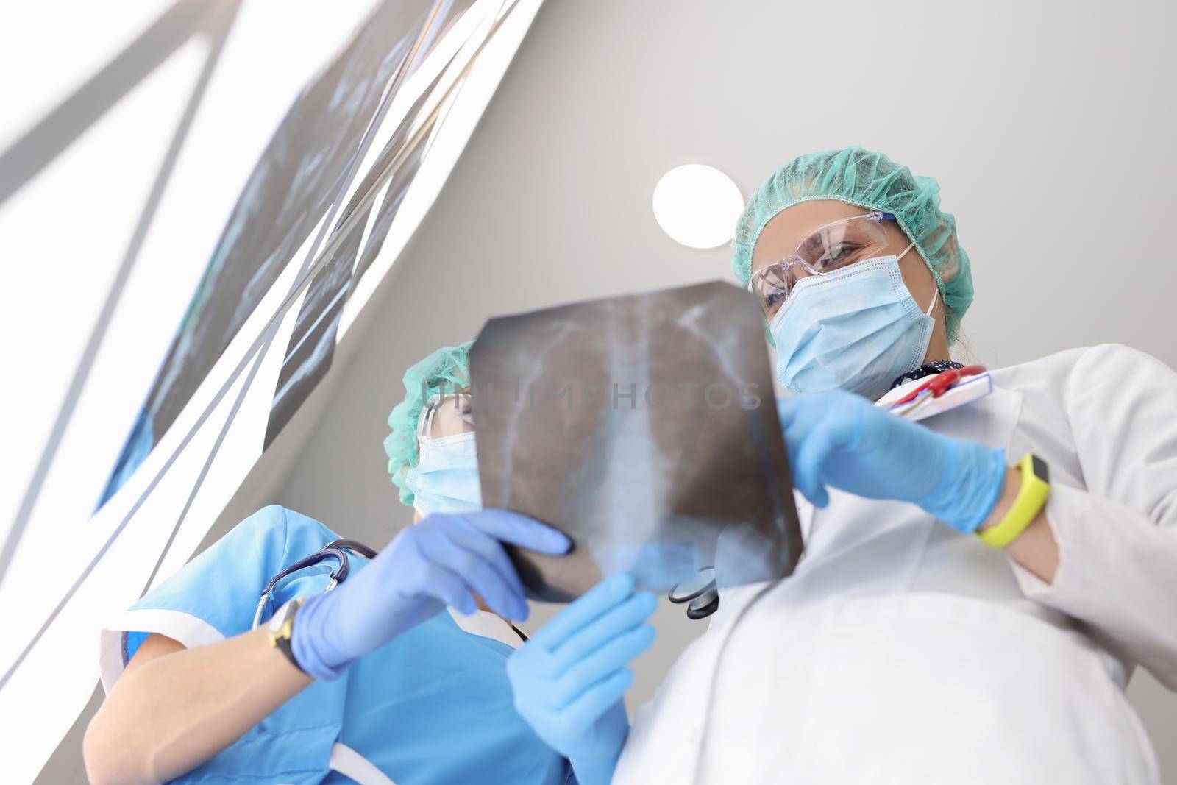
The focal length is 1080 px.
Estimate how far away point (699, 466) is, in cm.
85.2
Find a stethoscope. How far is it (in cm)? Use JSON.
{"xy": [335, 578], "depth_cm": 115.0}
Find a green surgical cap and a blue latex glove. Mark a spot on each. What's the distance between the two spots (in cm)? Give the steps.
Green surgical cap: pixel (869, 194), depth ~ 126.0 cm
Blue latex glove: pixel (421, 585), depth ~ 88.5 cm
Difference in the image plane ~ 60.5 cm
Depth difference = 126.0 - 88.5 = 37.5 cm
Total distance = sqrt(difference in the image plane**2 + depth difference**2) = sqrt(60.5**2 + 37.5**2) = 71.2 cm
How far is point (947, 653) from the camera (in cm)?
87.0
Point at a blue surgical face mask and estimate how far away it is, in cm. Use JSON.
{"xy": [851, 329], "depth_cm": 116.5}
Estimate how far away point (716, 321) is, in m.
0.834
